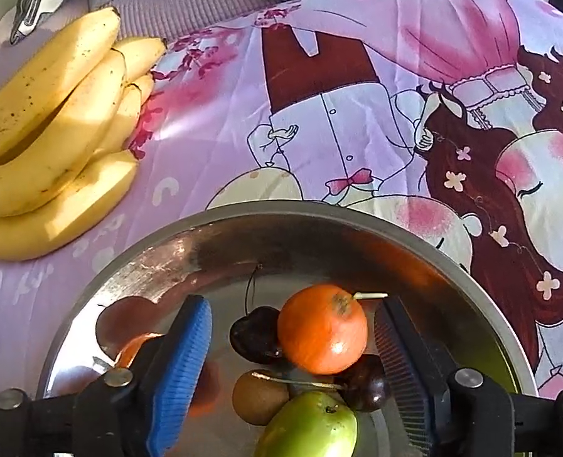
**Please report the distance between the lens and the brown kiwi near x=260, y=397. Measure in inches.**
6.1 inches

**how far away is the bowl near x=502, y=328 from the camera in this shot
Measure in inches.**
5.2 inches

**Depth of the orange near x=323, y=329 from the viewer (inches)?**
5.6 inches

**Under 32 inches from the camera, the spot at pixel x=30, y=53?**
yes

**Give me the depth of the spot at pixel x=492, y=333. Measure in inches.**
5.2 inches

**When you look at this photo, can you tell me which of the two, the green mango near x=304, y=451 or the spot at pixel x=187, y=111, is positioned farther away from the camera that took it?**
the spot at pixel x=187, y=111

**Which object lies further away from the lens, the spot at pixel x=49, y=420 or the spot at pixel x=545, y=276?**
the spot at pixel x=545, y=276

